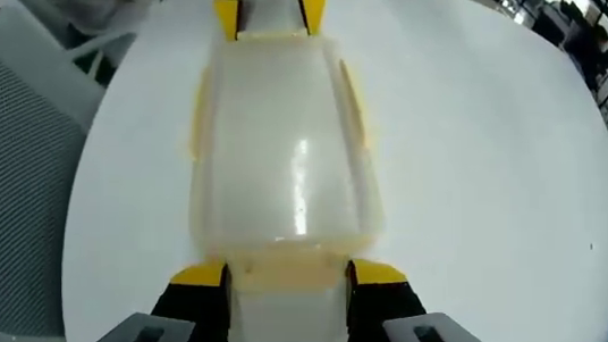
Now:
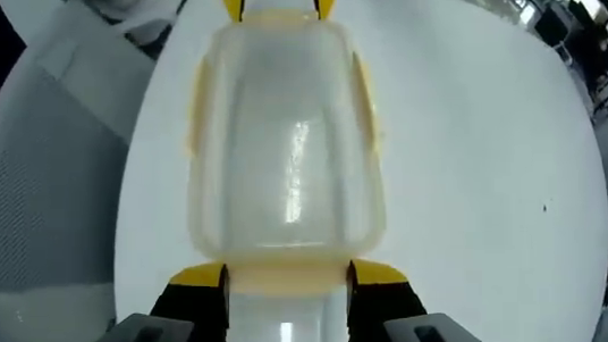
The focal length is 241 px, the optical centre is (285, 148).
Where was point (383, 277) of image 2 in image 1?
on the gripper
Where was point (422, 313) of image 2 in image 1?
on the gripper
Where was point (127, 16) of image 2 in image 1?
[102, 27]
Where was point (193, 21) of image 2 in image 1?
[163, 25]
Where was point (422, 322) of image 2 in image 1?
on the gripper
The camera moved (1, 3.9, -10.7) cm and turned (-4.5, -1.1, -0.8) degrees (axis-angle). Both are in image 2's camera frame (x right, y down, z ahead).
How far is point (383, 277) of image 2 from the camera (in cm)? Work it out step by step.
Same point in image 1: it moves with the camera, so can't triangulate
Depth by eye ≈ 9.0 cm
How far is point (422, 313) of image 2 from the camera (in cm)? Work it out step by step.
Same point in image 1: it moves with the camera, so can't triangulate
Depth by eye ≈ 6.1 cm
